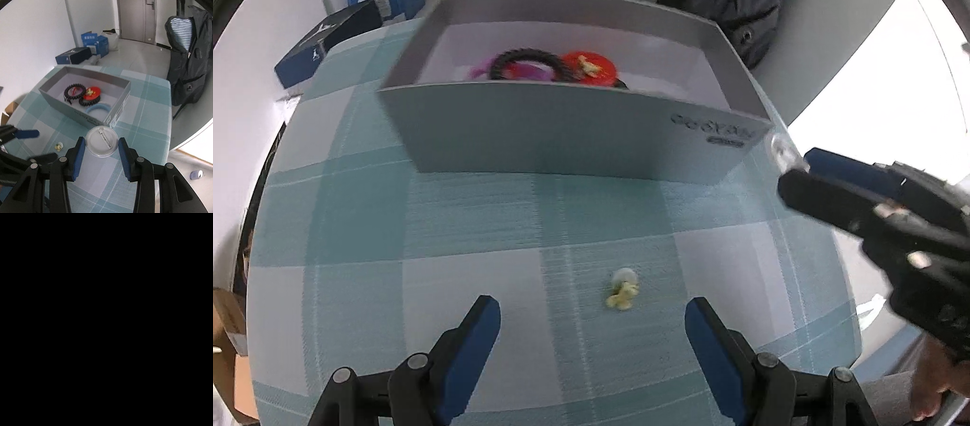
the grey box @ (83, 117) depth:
154 mm
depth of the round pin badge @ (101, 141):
119 mm
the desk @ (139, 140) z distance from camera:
167 mm
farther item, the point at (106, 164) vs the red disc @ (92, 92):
the red disc @ (92, 92)
